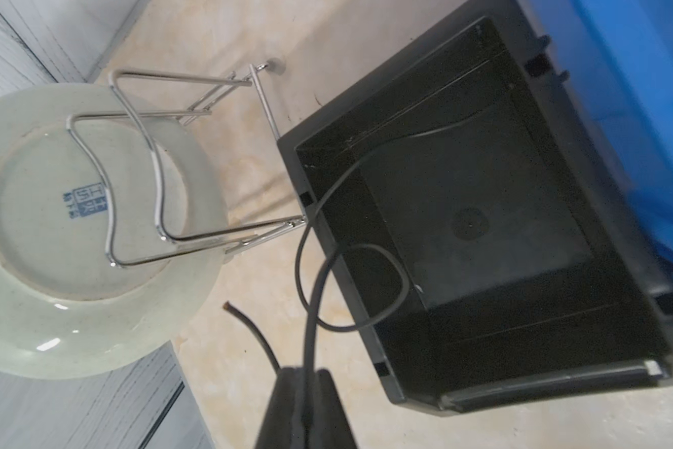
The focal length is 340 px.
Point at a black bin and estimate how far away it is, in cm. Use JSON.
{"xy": [547, 308], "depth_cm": 19.4}
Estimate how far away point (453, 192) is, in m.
0.210
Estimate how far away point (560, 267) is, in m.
0.188
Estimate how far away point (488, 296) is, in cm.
20.8
